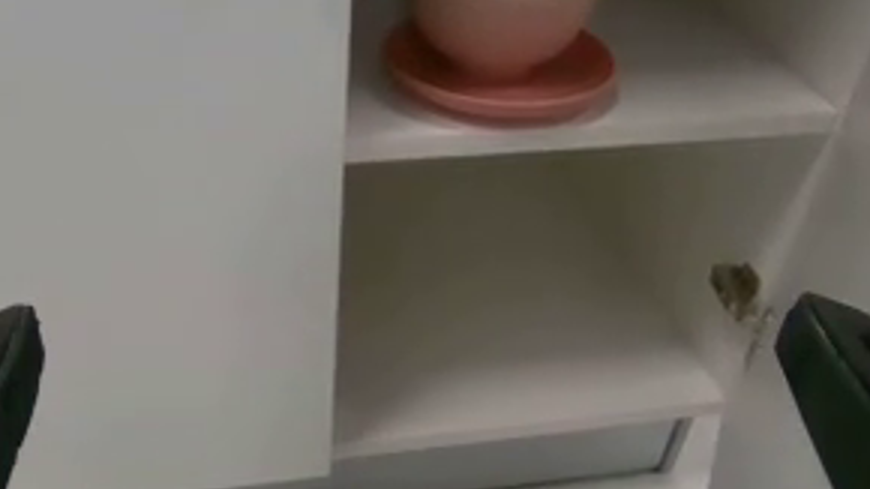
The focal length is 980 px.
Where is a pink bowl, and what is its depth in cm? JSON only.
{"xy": [487, 7], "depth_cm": 66.9}
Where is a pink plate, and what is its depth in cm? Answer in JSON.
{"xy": [568, 85], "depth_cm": 70.1}
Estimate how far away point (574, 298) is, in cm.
99.1
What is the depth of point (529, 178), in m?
1.11
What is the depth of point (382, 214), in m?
1.06
